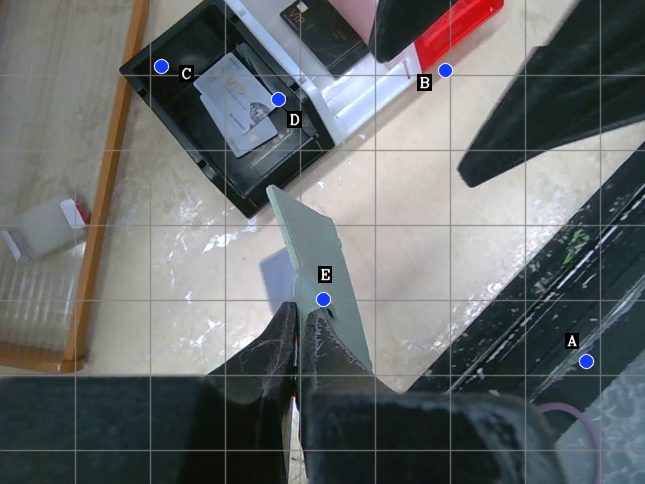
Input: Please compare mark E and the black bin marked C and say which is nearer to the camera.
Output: mark E
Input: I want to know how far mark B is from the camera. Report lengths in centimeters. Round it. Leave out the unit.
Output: 45
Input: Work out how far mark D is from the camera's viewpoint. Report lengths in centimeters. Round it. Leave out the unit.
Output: 43
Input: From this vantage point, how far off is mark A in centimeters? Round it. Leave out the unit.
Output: 42
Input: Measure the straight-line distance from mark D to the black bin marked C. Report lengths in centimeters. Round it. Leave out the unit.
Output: 12
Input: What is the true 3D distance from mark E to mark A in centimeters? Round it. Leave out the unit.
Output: 41
